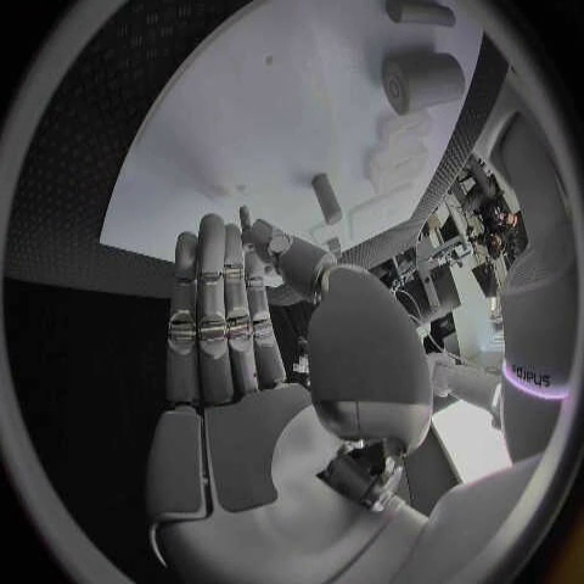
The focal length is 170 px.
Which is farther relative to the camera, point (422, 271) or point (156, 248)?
point (422, 271)

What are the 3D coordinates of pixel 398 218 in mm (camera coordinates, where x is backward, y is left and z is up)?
(-297, -241, 128)

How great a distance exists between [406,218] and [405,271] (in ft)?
3.548

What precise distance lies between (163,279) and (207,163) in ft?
0.646

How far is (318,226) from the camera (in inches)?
9.48

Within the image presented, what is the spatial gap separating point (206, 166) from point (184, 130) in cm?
3.0

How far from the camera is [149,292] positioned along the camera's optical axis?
0.235m

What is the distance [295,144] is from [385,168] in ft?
0.410

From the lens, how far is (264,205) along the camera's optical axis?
165 mm

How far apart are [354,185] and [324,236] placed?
4.08 inches

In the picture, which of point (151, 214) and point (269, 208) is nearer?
point (151, 214)

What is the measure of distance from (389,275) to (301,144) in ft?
5.091

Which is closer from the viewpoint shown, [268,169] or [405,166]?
[268,169]

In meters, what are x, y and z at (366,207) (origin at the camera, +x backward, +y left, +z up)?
(-0.225, -0.123, 0.105)

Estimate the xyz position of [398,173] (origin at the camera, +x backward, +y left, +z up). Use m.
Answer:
(-0.167, -0.147, 0.126)

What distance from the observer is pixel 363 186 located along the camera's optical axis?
183mm

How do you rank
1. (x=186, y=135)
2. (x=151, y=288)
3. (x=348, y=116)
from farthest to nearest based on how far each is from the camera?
(x=151, y=288), (x=348, y=116), (x=186, y=135)

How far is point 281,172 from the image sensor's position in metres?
0.133

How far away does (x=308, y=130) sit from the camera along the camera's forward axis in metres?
0.104

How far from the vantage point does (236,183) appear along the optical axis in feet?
0.419

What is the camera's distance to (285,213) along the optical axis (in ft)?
0.619

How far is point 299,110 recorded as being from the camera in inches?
3.44

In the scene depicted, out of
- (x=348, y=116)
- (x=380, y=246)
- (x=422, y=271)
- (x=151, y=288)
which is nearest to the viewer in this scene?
(x=348, y=116)
